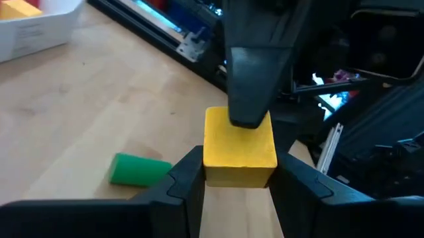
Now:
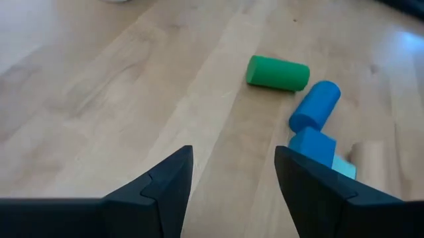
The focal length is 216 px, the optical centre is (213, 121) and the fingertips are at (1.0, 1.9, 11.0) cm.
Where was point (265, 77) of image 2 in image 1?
[126, 174]
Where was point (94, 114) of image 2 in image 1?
out of view
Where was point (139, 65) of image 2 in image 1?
out of view
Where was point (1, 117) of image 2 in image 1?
out of view
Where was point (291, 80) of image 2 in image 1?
[153, 177]
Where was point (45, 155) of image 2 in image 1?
out of view
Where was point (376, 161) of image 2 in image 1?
out of view
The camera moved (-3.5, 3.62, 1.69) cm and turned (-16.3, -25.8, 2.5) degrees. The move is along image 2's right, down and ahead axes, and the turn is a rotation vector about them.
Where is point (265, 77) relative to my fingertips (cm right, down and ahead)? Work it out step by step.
Match in image 1: (126, 174)
Lens distortion: small
Without the rotation = (126, 174) rotated by (16.3, 25.8, -2.5) degrees = (230, 110)
Parallax in x = 230 - 265 = -35 px
Pixels from centre = 230 - 213 = 17 px
Depth = (focal length * move right - pixels from centre * move ahead) / parallax = (216 * (-3.5) - 17 * 1.69) / (-35) = (-756 - 28.73) / (-35) = -784.73 / (-35) = 22.4 cm
Right of the camera = (x - centre x) * depth / focal length = (265 - 213) * 22.4 / 216 = 5.4 cm
Down from the camera = (y - centre y) * depth / focal length = (77 - 121) * 22.4 / 216 = -4.6 cm
Offset = (right, down, depth) - fingertips = (5.4, -4.6, 22.4) - (1.0, 1.9, 11.0) = (4.4, -6.5, 11.4) cm
Between the fingers? no
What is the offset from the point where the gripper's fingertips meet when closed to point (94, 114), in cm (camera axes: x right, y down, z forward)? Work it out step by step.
Match in image 1: out of view, so can't triangulate
Depth by eye ~ 17.9 cm
Right of the camera ~ -10.0 cm
Down from the camera ~ -0.5 cm
Offset = (right, down, depth) - fingertips = (-10.0, -0.5, 17.9) - (1.0, 1.9, 11.0) = (-11.0, -2.4, 6.9) cm
Between the fingers? no
